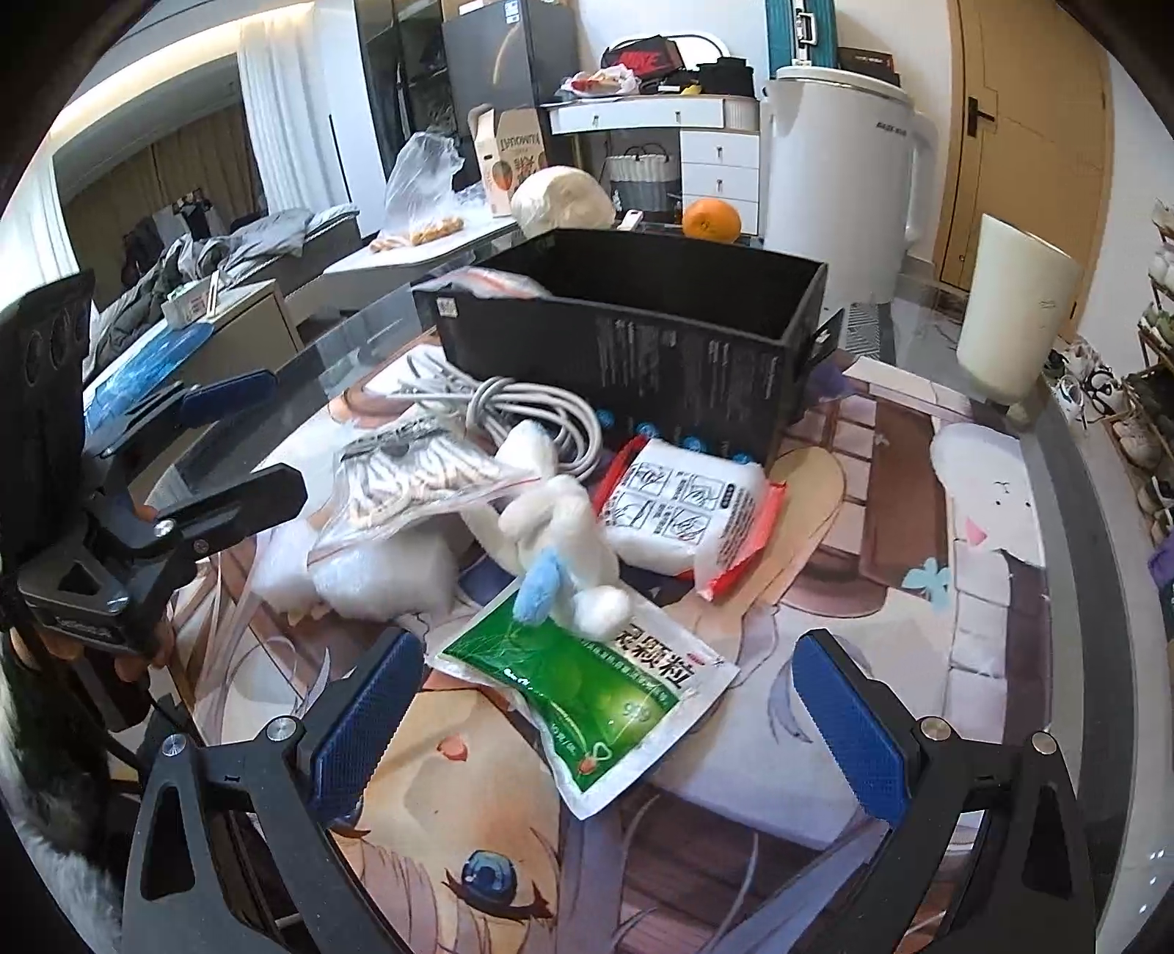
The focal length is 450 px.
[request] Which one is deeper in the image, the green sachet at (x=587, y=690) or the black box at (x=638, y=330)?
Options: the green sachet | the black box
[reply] the black box
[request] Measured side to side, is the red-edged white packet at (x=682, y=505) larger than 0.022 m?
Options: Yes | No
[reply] Yes
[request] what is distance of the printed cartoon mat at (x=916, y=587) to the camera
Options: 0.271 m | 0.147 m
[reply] 0.147 m
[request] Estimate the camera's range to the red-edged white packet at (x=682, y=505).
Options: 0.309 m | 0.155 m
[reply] 0.155 m
